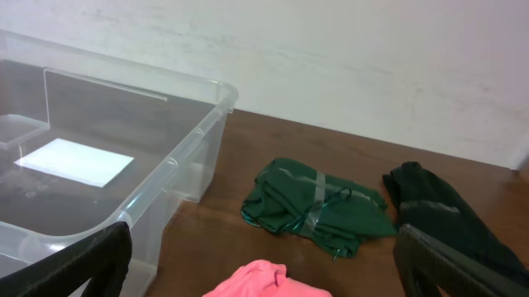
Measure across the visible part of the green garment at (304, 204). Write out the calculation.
Actual size: about 16.7 cm
Edge pixels: (254, 186), (389, 235)
Apparent size = sqrt((389 - 254)^2 + (235 - 186)^2) = 144 px
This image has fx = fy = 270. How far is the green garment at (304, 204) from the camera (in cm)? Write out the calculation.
Depth = focal length * actual size / apparent size = 270 * 16.7 / 144 = 31.3 cm
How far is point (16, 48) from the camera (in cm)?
36.9
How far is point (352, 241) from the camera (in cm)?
31.2
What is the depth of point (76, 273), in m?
0.069
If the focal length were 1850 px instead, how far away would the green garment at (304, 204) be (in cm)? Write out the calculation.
Depth = focal length * actual size / apparent size = 1850 * 16.7 / 144 = 214.5 cm
